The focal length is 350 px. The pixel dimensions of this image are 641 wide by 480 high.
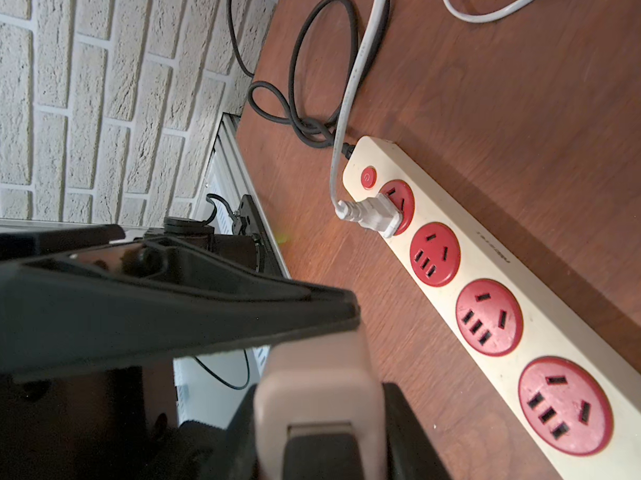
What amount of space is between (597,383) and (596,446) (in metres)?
0.024

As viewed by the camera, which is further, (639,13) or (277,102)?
(277,102)

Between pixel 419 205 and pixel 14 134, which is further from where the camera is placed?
pixel 14 134

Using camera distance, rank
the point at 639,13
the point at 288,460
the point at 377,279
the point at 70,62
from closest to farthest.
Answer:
the point at 288,460 < the point at 639,13 < the point at 377,279 < the point at 70,62

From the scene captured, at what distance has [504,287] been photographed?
0.181 m

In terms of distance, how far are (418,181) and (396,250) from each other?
47 mm

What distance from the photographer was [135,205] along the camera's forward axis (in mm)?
700

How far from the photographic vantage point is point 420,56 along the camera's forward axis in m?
0.257

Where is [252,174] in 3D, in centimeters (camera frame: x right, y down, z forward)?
(-10.2, -9.4, 52.4)

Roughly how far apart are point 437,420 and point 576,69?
0.217 meters

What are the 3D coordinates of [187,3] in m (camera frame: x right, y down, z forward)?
(-0.195, -0.326, 0.498)

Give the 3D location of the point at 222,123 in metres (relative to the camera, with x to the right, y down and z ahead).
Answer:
(-0.179, -0.201, 0.636)

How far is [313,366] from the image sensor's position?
0.074 meters

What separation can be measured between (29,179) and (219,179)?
30.6cm

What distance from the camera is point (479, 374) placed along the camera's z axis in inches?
8.87

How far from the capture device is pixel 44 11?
44.9 centimetres

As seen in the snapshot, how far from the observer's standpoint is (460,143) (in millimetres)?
230

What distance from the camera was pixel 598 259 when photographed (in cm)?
17.0

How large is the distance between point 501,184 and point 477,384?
116 millimetres

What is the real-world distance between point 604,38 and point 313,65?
280 millimetres

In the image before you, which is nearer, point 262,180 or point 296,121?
point 296,121

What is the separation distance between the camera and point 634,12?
0.501 ft

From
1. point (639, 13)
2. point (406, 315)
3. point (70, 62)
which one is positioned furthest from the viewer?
point (70, 62)
